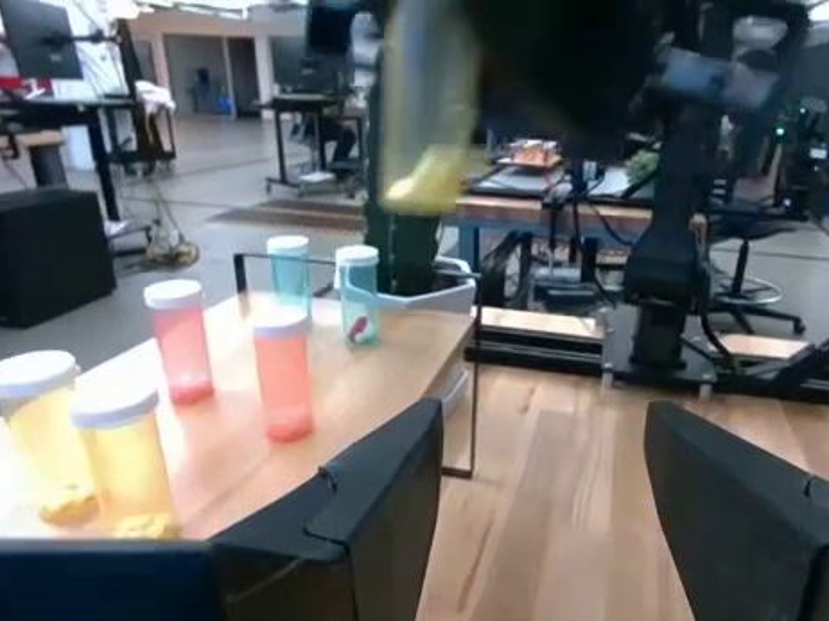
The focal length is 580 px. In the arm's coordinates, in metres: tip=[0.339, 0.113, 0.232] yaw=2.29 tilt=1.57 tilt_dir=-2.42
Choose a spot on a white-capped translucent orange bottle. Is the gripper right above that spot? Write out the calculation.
White-capped translucent orange bottle: pixel (29, 379)
Where the gripper would land: below the picture
Error right in the picture ≈ -0.177 m
Error up in the picture ≈ 0.087 m
Picture right, in the arm's axes = (cos(yaw), sin(yaw)) = (cos(2.29), sin(2.29)) = (-0.659, 0.752)
Picture up, in the arm's axes = (-sin(yaw), cos(yaw)) = (-0.752, -0.659)
Move = error right × picture right + error up × picture up = -0.177 × (-0.659, 0.752) + 0.087 × (-0.752, -0.659) = (0.051, -0.190) m
Target = tip + move = (0.339, 0.113) + (0.051, -0.190) = (0.390, -0.077) m
Distance to move = √(0.051² + (-0.190)²) = 0.197 m
Lined up (within 0.02 m)? 0.197 ≥ 0.02, so no
